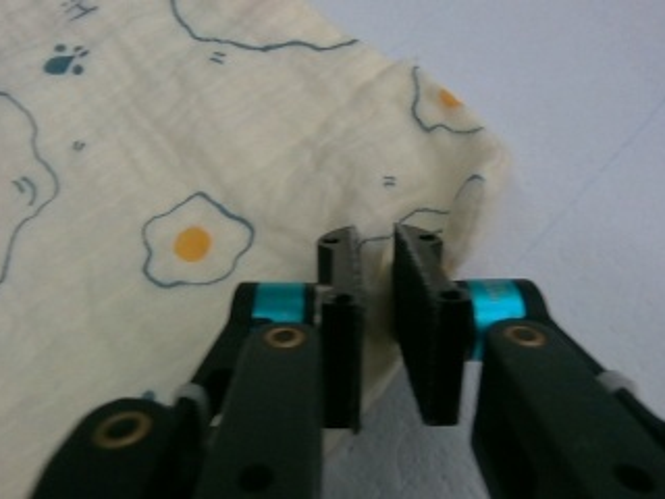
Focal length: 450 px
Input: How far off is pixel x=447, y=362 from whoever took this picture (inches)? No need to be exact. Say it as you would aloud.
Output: Three inches.
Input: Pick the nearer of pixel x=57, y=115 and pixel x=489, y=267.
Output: Pixel x=489, y=267.
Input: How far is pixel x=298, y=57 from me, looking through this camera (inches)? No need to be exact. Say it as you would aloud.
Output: Six inches.
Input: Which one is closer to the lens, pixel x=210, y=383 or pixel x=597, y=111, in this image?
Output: Pixel x=210, y=383.
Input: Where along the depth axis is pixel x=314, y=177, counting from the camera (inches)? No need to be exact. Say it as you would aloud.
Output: Five inches.
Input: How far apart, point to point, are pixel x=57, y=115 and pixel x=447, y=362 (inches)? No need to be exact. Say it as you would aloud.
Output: Five inches.
